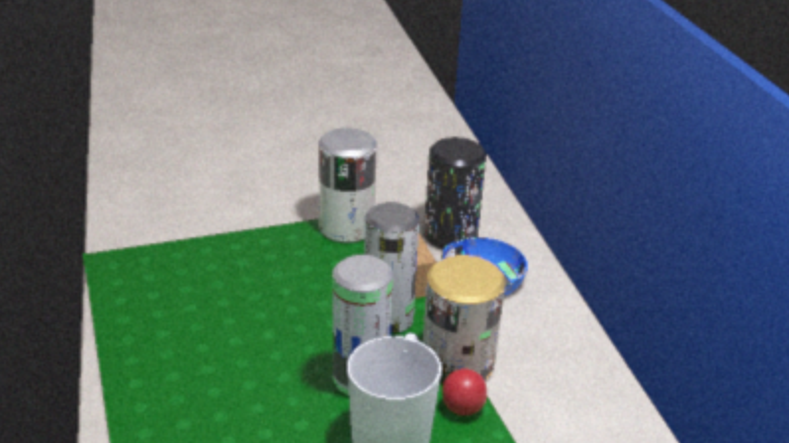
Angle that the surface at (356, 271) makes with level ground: 1 deg
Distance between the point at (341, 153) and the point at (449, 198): 133 mm
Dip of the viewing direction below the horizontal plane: 33 deg
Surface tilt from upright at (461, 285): 89 deg
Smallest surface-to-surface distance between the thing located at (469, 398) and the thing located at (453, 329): 6 mm
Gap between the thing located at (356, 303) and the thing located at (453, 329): 37 mm
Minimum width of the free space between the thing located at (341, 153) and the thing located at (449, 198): 60 mm
